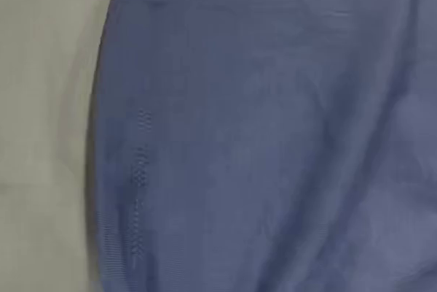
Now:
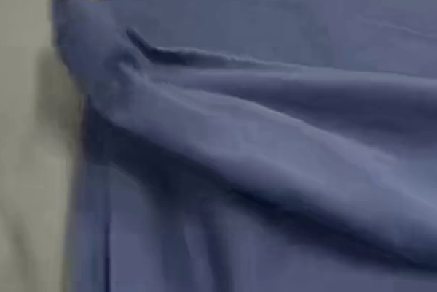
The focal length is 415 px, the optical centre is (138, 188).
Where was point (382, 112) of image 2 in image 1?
out of view
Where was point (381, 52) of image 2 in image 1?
out of view
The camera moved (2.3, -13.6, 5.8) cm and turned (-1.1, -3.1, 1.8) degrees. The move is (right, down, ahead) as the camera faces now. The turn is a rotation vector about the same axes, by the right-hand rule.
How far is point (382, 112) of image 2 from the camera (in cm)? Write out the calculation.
Same point in image 1: out of view, so can't triangulate
Depth ≈ 13.2 cm
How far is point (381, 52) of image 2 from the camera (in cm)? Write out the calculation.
Same point in image 1: out of view, so can't triangulate
Depth ≈ 14.1 cm
